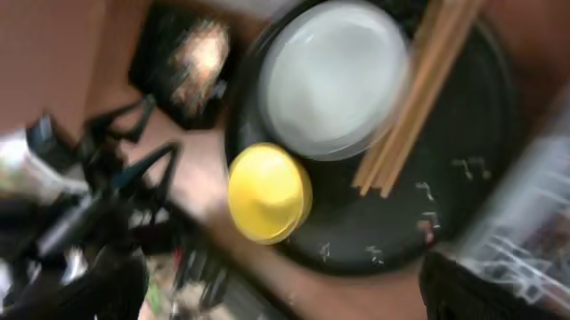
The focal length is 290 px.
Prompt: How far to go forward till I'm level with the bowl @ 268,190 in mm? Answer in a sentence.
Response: The gripper's remaining advance to be level with the bowl @ 268,190 is 292mm.

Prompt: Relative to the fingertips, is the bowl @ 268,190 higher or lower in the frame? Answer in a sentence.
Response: In the frame, the bowl @ 268,190 appears higher than the fingertips.

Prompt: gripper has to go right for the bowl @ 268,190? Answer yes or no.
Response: no

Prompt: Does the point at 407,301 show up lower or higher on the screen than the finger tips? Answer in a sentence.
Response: In the photo, the point at 407,301 appears lower than the finger tips.

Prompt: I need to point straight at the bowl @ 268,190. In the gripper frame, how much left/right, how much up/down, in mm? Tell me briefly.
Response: It's 22mm left and 145mm down in the gripper's frame.

